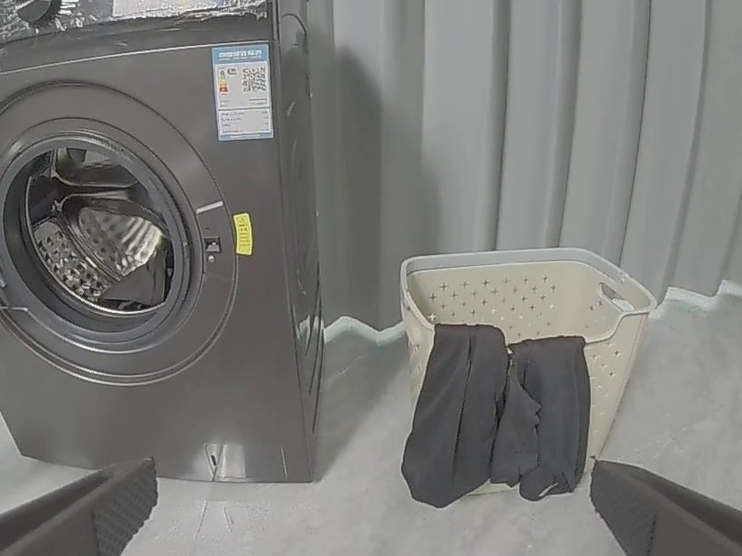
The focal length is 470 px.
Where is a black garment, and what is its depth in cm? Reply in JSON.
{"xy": [449, 445], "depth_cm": 58.7}
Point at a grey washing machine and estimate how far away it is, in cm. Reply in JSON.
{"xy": [106, 186], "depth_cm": 86.8}
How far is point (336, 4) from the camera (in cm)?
102.4
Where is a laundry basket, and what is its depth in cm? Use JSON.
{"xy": [563, 291], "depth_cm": 86.9}
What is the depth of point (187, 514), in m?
0.693
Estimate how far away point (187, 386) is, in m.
0.669
